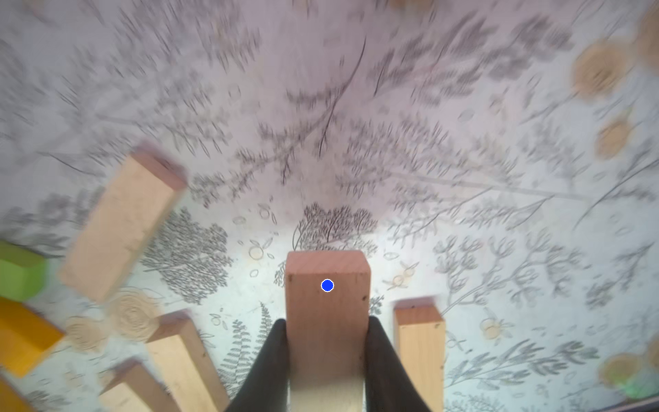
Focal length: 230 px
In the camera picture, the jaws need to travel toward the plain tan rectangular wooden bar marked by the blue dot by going up.
